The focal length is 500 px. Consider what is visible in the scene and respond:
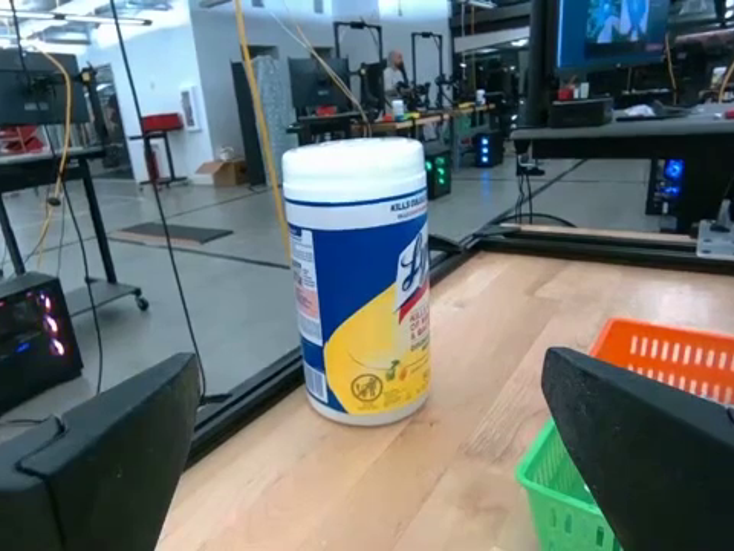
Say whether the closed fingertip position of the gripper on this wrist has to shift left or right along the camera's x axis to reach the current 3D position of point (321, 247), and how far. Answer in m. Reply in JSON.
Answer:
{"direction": "left", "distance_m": 0.030}

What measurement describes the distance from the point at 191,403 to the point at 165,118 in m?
5.665

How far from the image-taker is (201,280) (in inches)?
109.37

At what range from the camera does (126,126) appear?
464.8 cm

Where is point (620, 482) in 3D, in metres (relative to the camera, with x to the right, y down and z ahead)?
(0.042, 0.035, 0.086)

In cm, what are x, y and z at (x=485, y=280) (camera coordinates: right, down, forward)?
(15.6, 0.7, 67.8)

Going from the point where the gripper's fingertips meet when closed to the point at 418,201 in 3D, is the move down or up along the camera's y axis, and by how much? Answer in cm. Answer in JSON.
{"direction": "up", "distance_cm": 6.9}

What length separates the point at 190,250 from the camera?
3.376 meters

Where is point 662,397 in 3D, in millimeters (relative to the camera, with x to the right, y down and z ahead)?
(46, 19, 82)

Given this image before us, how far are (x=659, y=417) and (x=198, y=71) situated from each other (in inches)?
215.45

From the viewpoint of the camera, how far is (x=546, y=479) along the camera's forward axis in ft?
0.938

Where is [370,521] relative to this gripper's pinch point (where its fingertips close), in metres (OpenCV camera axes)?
(0.002, 0.131, 0.194)

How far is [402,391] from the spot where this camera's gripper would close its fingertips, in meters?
0.281

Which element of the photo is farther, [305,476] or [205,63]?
[205,63]

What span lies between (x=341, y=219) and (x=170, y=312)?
2267 millimetres

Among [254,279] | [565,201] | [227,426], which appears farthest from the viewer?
[565,201]

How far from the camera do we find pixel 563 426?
10.2 cm

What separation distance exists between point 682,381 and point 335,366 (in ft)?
0.883

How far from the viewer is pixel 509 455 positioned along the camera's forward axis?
355mm

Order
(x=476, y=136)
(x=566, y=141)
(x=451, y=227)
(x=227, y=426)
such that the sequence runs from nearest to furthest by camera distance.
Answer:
(x=227, y=426) < (x=566, y=141) < (x=451, y=227) < (x=476, y=136)

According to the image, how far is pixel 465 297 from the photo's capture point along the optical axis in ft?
2.065

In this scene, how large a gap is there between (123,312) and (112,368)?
587 millimetres

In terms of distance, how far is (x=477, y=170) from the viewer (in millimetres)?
4891

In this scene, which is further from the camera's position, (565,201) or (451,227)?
(565,201)

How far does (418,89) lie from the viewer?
4.561 meters

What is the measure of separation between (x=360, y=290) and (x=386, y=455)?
12.5 centimetres

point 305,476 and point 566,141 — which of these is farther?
point 566,141
